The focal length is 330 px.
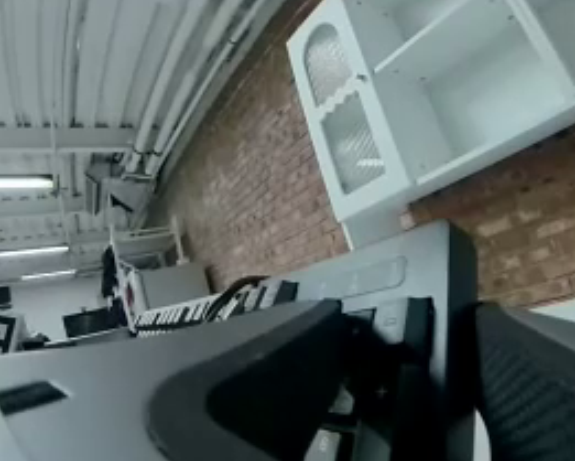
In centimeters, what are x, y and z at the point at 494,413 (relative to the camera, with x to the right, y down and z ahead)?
(5.3, 5.6, 8.1)

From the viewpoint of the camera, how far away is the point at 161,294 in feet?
8.961

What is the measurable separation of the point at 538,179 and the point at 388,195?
0.431 meters

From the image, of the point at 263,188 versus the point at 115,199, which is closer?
the point at 263,188

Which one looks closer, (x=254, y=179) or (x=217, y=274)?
(x=254, y=179)

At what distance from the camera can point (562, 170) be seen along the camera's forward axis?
0.660m

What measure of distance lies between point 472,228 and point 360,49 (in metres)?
0.645

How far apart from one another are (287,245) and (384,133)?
46.37 inches

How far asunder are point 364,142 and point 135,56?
233.2 centimetres

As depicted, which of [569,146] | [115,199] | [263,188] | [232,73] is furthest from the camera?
[115,199]

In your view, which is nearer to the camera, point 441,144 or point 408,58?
point 408,58

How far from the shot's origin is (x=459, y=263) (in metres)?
0.098

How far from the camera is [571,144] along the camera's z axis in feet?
2.041

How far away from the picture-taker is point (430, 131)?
84.1 cm

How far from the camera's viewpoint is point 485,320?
0.085m

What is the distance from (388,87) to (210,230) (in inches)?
89.52

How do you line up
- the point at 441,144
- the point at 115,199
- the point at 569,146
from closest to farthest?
the point at 569,146 < the point at 441,144 < the point at 115,199

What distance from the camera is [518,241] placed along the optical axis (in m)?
0.814

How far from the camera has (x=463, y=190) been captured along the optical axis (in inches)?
36.76

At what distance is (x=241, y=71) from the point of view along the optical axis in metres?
2.106

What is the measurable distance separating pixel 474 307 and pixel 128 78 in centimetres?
315.2

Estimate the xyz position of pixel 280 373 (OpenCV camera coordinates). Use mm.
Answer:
(-3, 34, 82)

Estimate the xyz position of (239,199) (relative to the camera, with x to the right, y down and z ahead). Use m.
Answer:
(-0.321, -0.197, 2.306)
